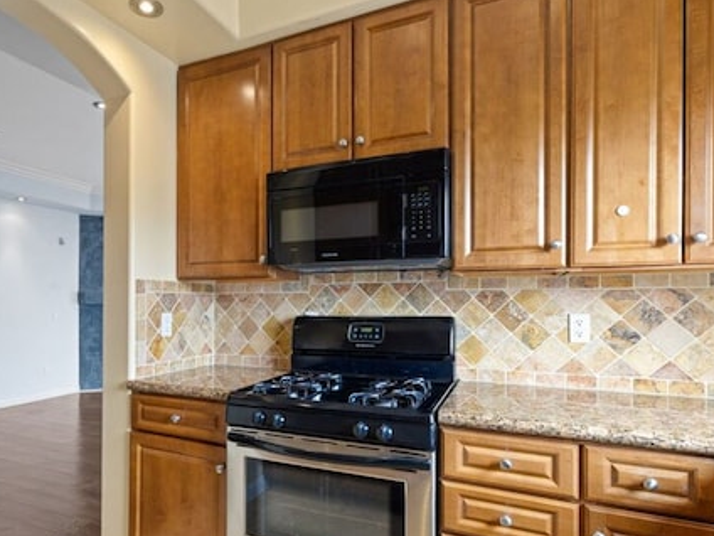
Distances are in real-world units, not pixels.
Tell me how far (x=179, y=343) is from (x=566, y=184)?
6.02 ft

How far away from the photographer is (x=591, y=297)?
211 centimetres

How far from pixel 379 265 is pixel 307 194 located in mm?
432

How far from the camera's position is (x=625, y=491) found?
1455mm

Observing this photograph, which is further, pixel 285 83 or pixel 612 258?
pixel 285 83

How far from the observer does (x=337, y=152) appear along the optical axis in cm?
213

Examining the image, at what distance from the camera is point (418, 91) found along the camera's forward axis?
6.68 feet

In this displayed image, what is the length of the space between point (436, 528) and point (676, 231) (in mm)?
1212

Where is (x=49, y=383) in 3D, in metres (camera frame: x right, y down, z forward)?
(-4.07, 1.52, 5.94)

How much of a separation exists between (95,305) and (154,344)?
17.1 feet

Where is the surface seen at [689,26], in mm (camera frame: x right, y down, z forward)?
(1022, -751, 1762)

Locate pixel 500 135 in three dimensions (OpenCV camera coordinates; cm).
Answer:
(51, -48, 193)

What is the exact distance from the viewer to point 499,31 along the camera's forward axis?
1.95m

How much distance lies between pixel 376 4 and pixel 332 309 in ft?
4.37

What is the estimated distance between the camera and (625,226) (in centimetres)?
178

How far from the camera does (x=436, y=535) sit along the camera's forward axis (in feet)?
5.23

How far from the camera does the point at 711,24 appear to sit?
1.74m

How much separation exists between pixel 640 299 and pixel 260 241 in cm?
155

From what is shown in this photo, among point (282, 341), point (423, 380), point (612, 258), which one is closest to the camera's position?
point (612, 258)

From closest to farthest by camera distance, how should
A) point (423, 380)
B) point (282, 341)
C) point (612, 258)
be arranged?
point (612, 258) < point (423, 380) < point (282, 341)

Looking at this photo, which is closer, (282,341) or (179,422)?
(179,422)

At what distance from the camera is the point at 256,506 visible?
5.86 feet

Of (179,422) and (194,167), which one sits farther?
(194,167)
